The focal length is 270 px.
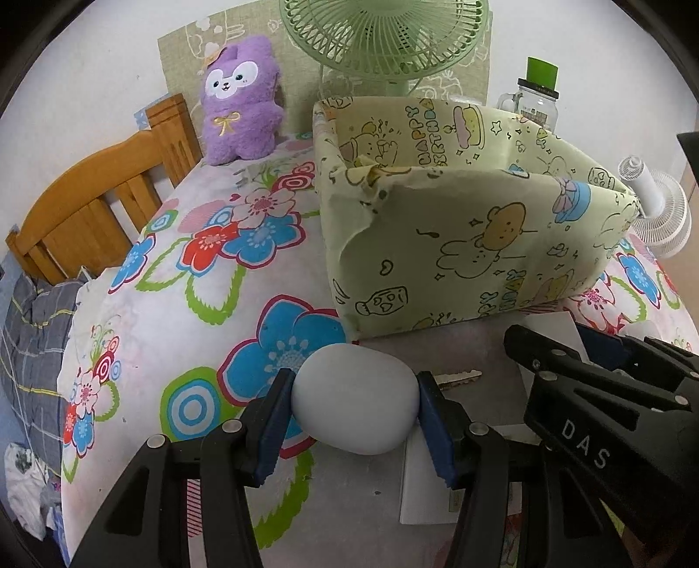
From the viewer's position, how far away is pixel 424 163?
0.210 meters

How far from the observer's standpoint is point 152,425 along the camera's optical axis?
0.122m

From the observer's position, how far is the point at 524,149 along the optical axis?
183mm

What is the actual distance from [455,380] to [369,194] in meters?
0.109

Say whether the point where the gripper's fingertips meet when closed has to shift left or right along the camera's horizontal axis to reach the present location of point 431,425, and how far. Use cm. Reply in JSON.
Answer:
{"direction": "right", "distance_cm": 2.9}

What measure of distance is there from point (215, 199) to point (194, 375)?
0.228 metres

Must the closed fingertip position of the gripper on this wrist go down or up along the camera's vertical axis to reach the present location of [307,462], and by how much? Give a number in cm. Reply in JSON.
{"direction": "down", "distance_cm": 4.2}

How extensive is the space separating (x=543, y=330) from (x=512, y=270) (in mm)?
43

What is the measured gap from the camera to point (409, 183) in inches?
2.77

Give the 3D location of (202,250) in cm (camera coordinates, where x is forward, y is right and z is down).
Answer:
(21.6, -13.8, -5.1)

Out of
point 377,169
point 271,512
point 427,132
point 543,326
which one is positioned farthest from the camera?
point 427,132

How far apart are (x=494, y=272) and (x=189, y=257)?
240 mm

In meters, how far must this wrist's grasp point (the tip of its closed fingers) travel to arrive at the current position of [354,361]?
0.021

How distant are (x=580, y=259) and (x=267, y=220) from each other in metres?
0.252

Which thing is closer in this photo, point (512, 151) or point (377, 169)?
point (377, 169)

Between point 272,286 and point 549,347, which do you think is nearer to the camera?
point 549,347

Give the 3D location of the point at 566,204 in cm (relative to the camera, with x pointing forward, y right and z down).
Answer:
(8.1, 9.1, -4.3)

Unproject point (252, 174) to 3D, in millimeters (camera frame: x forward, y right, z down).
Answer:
(308, -133, -173)

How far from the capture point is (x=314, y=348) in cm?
15.2

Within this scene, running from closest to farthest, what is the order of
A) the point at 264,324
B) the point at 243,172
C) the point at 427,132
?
the point at 264,324 → the point at 427,132 → the point at 243,172

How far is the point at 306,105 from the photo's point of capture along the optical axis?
14.80 inches

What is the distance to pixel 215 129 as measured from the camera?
0.301 meters

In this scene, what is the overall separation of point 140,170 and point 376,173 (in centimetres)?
58.4

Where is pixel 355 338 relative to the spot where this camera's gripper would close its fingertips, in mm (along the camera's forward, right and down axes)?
(20, 2, -16)

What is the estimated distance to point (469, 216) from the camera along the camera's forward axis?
8.2 centimetres

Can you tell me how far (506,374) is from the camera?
0.134 meters

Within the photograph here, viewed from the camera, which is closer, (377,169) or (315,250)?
(377,169)
